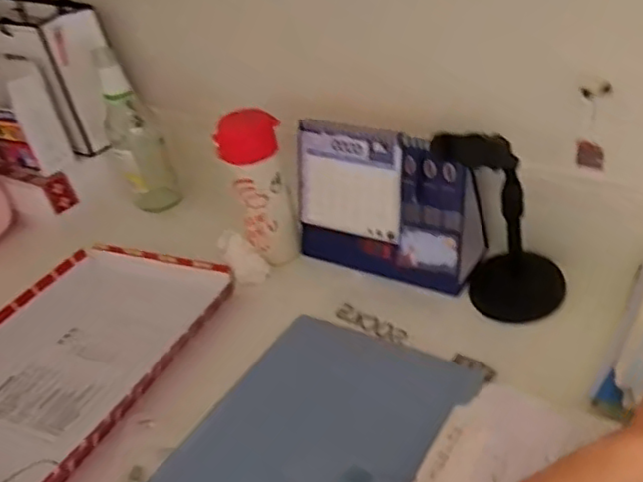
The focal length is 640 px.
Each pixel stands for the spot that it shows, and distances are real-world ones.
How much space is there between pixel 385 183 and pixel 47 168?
497 mm

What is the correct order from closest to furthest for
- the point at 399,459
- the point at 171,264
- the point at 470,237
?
the point at 399,459 < the point at 470,237 < the point at 171,264

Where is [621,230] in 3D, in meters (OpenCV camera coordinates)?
(0.327, -0.011, 0.650)

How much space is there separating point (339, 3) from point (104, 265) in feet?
1.551

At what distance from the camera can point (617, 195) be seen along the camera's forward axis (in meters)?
0.648

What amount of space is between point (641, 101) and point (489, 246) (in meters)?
0.269

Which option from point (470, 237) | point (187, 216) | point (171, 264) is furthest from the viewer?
point (187, 216)

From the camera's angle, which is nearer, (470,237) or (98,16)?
(470,237)

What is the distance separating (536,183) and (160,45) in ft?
1.607

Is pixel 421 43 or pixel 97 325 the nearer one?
pixel 97 325

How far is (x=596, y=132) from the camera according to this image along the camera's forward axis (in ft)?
2.074

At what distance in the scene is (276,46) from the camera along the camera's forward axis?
0.908 m

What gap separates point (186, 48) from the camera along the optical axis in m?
0.841

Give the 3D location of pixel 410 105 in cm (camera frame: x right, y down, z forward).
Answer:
(15.9, -23.9, 110.8)

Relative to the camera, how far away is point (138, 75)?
904 mm

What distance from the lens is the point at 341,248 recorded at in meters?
0.798

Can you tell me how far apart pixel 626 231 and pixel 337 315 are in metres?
0.340

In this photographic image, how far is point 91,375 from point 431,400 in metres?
0.379

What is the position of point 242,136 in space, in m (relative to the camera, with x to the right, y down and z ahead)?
(-0.086, -0.121, 0.766)

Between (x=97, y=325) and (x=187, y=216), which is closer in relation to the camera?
(x=97, y=325)

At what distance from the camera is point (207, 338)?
763mm

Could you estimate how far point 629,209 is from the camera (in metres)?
0.642

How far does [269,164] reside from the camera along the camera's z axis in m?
0.774
